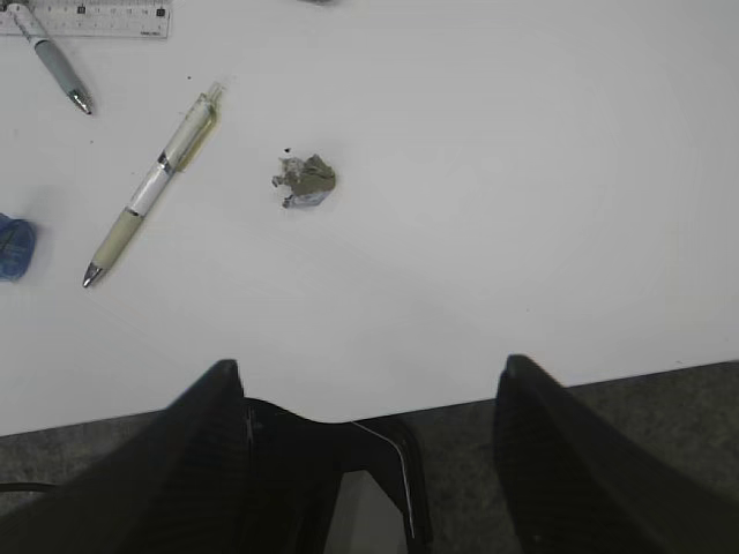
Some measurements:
Q1. What distance is the point at (669, 485) from the camera at?
A1. 73 millimeters

Q2. Checking: how far is the point at (16, 169) from my camera right now?
A2. 370 millimeters

Q3. Judging by depth only, is the point at (590, 394) nearer to the viewer than the point at (49, 95)?
A3. no

Q4. Depth to the point at (435, 395), please.
A4. 344 millimeters

Q5. Need depth of the point at (461, 266) from the camera.
A5. 348 millimeters

